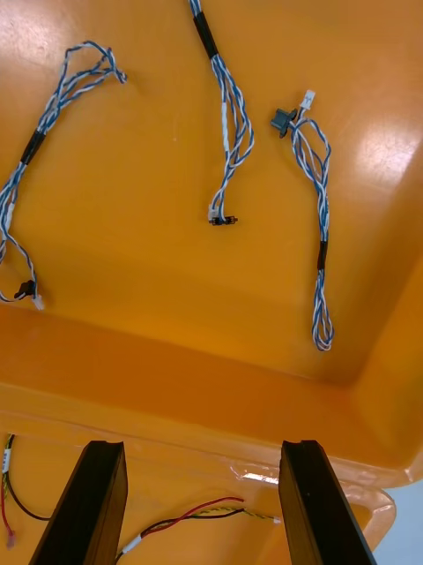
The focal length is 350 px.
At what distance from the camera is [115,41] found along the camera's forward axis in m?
0.17

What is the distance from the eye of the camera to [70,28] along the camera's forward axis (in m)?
0.17

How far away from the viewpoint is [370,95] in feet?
0.60

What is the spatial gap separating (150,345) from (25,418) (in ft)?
0.27

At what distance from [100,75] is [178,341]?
16.0cm

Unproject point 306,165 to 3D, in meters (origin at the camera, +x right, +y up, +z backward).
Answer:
(0.057, 0.065, -0.193)

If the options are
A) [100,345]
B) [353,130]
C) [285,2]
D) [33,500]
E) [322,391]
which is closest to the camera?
[285,2]

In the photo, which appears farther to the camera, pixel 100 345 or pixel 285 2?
pixel 100 345

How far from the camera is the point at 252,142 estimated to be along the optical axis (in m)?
0.18

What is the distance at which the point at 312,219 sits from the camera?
0.21m

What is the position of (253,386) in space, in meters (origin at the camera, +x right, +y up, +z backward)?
(0.032, -0.067, -0.223)

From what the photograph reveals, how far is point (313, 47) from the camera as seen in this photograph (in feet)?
0.58

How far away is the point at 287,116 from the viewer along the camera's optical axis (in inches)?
7.19

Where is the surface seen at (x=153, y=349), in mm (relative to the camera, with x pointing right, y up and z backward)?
(-33, -43, -226)

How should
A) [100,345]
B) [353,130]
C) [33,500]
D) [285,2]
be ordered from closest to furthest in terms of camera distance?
[285,2], [353,130], [100,345], [33,500]

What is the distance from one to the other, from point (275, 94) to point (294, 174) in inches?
1.69

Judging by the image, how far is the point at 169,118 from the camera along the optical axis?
0.19 metres

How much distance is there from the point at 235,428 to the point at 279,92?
0.18 meters

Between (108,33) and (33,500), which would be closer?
(108,33)

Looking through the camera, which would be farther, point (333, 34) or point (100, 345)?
point (100, 345)

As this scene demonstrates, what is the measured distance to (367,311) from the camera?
229 millimetres

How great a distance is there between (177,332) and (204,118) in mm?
130

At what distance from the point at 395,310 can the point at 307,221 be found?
0.286 feet
